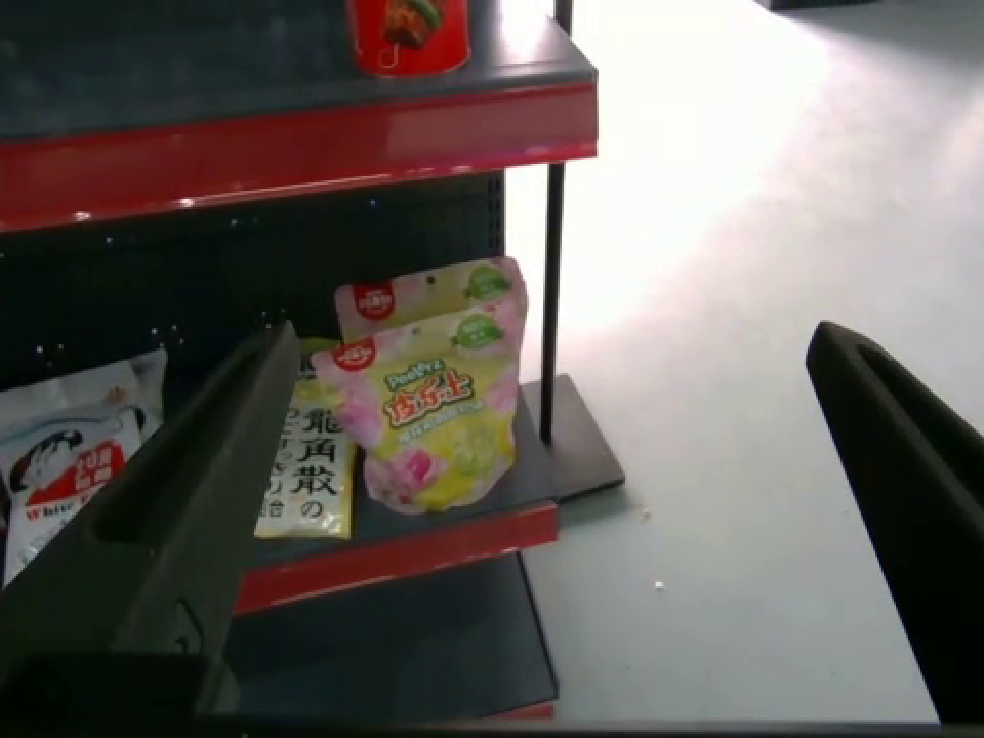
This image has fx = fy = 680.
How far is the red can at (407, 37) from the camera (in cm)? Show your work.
Actual span ≈ 6.0 cm
Edge pixels: (355, 37), (468, 37)
Span in pixels = 468 − 355 = 113 px
Depth = focal length × actual span / span in pixels = 680 × 6.0 / 113 = 36.1 cm
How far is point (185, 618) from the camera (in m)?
0.082
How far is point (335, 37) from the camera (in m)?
0.405
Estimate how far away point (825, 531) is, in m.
1.230
